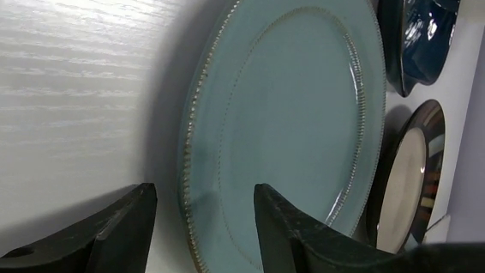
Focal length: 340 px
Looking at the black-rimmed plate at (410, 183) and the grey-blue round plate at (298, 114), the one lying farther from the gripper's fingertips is the black-rimmed plate.
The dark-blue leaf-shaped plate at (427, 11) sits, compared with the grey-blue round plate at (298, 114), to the right in the photo.
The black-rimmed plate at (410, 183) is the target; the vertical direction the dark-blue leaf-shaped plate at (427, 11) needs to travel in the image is down.
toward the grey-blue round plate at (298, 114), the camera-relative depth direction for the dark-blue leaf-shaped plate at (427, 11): closer
